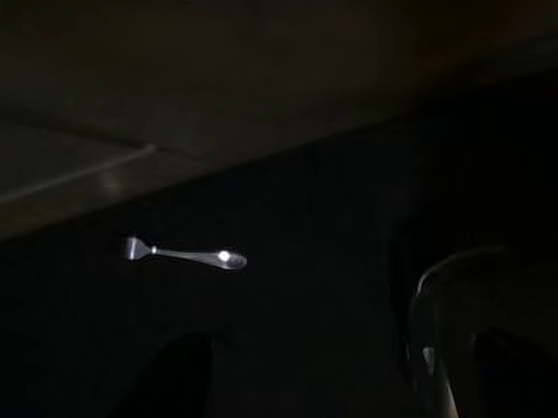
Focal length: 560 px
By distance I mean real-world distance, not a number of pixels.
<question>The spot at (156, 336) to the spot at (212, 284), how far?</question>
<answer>around 9.2 cm</answer>
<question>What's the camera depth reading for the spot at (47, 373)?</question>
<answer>around 66.7 cm</answer>
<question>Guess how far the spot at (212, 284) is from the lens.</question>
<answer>around 63.4 cm</answer>
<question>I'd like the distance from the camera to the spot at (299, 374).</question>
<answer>around 62.5 cm</answer>
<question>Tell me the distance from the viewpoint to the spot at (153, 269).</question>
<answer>around 64.3 cm</answer>
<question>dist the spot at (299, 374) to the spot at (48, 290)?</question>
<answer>around 31.1 cm</answer>
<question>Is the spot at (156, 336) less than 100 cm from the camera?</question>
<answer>yes</answer>
